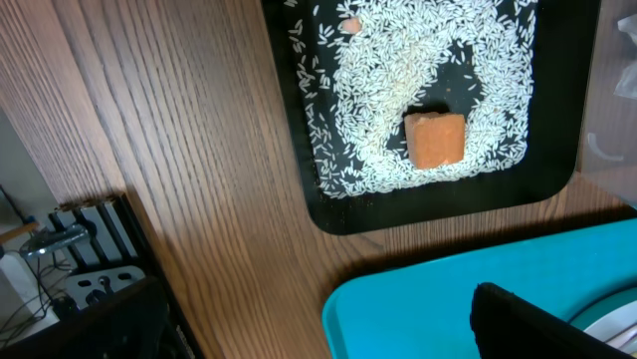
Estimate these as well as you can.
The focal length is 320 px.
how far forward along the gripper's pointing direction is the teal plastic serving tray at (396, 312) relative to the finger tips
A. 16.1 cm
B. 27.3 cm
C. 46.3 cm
A.
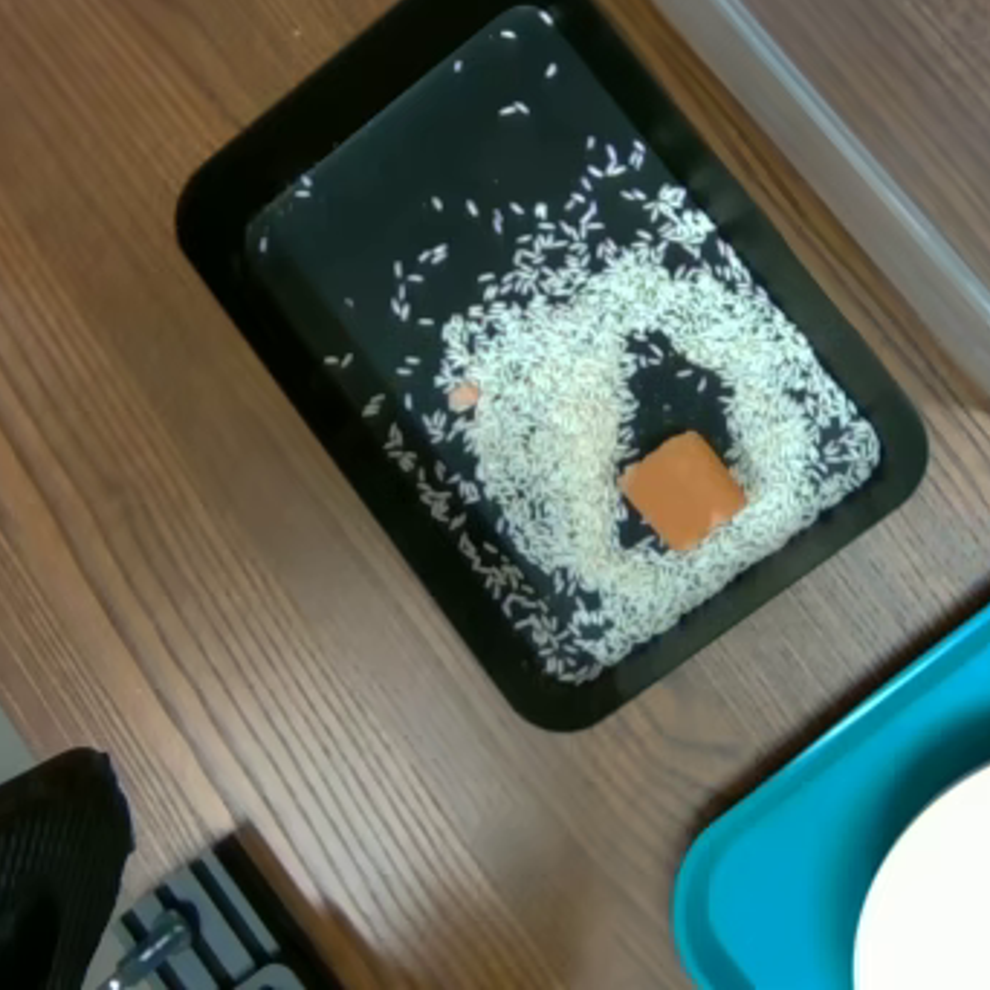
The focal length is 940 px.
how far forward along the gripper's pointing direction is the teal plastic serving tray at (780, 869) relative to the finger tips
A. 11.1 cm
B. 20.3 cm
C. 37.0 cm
B.
